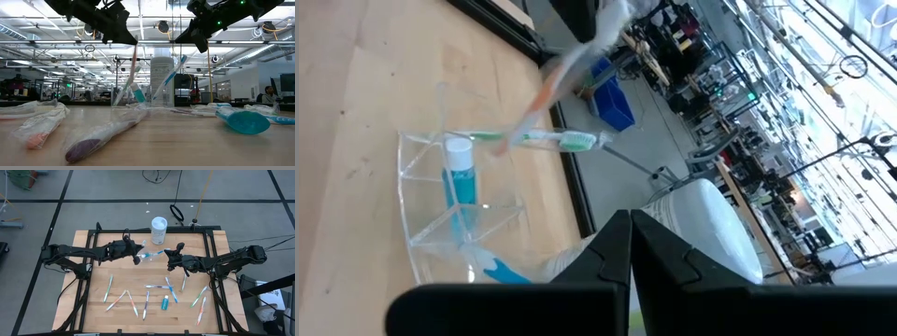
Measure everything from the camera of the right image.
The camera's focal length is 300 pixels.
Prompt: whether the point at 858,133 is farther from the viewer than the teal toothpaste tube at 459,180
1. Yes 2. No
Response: 1. Yes

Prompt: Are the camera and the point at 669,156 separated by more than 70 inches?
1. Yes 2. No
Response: 1. Yes

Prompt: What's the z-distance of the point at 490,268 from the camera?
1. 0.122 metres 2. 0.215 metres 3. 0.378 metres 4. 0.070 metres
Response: 2. 0.215 metres

